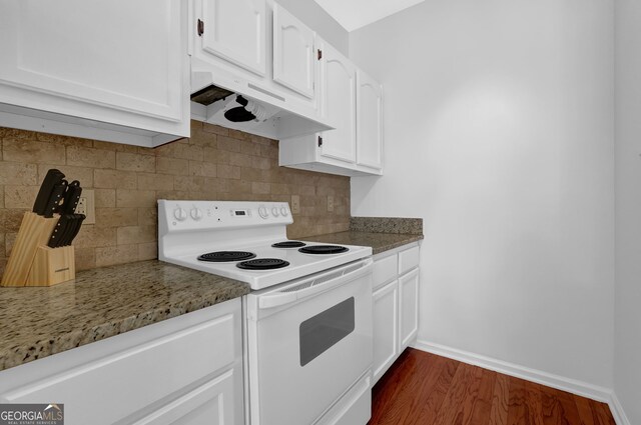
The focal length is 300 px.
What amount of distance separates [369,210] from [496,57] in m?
1.44

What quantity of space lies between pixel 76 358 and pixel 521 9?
2.80 meters

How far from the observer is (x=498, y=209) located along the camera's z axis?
2066 mm

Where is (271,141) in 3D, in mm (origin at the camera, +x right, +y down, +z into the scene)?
(-320, -468, 1963)

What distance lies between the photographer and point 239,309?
0.94 meters

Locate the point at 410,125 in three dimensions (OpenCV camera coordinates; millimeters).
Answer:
(729, -709, 2428)

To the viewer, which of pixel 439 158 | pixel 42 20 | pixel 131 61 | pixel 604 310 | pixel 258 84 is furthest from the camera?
pixel 439 158

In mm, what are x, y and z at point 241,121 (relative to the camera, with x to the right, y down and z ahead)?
(-421, -488, 1599)

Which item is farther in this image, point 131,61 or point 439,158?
point 439,158

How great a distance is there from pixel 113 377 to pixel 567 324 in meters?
2.35

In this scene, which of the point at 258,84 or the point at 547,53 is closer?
the point at 258,84

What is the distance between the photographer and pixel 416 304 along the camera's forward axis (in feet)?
7.61

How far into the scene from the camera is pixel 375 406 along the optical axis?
173 cm

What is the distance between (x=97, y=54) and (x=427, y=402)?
2.23m

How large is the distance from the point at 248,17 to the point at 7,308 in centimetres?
137

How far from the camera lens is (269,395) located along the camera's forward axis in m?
0.98

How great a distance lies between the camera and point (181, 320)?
0.77 meters

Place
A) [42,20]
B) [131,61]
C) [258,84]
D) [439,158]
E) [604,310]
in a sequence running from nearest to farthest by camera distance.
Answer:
[42,20] < [131,61] < [258,84] < [604,310] < [439,158]

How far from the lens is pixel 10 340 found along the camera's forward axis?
1.74 ft

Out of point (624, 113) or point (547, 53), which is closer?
point (624, 113)

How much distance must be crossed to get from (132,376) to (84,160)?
2.93 ft

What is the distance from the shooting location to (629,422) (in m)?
1.47

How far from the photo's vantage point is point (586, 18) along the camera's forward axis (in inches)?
69.1
